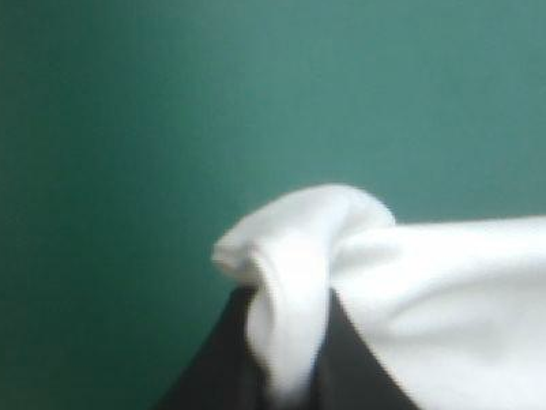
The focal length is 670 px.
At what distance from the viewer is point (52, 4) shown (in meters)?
0.386

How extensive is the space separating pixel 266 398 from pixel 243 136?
0.907 ft

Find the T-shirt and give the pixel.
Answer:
(302, 275)

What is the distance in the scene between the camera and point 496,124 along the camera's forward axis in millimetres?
369

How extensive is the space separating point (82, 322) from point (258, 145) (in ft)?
0.416

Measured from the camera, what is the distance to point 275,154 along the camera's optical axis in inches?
14.32

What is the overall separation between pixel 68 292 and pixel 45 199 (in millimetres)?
51

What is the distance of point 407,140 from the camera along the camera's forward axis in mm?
367

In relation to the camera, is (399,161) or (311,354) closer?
(311,354)

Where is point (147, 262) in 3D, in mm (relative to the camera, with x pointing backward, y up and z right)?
(-348, -29, -64)

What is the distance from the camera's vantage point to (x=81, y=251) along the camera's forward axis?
0.349 meters

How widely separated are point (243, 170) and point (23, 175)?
11.6 centimetres

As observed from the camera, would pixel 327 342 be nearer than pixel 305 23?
Yes

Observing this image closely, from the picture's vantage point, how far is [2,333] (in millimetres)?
338

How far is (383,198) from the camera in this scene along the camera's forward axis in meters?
0.358

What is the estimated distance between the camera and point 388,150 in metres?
0.365

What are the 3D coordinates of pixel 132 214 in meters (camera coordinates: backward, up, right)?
(-0.355, -0.005, -0.073)
